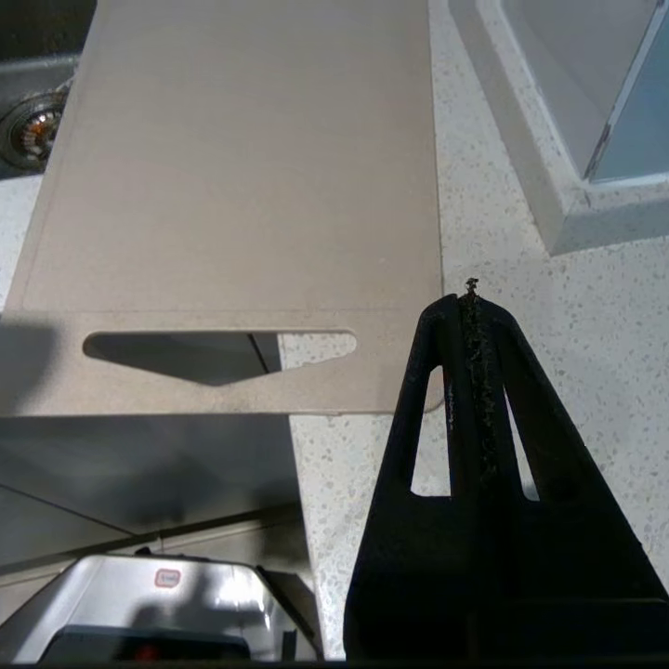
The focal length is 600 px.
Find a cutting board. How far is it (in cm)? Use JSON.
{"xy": [239, 205], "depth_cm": 37.0}
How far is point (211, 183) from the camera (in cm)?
37.6
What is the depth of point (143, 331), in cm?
33.4
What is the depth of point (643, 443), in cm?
31.2
